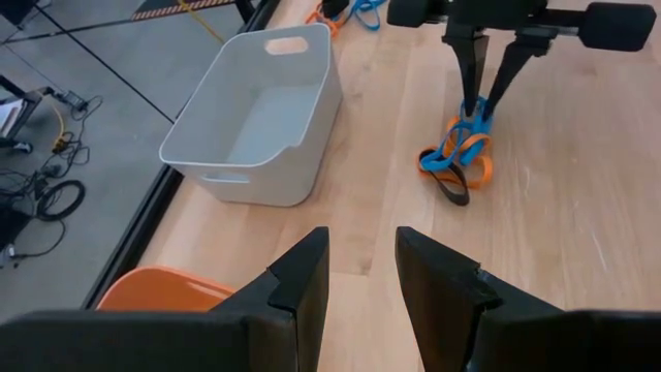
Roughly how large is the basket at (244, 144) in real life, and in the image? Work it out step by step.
Physical size ≈ 21.8 cm
Edge pixels: (217, 198), (324, 26)
Apparent size = sqrt((324 - 217)^2 + (198 - 26)^2) = 203 px
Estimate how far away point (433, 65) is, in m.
0.394
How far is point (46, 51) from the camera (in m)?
3.300
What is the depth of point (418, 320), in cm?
8.8
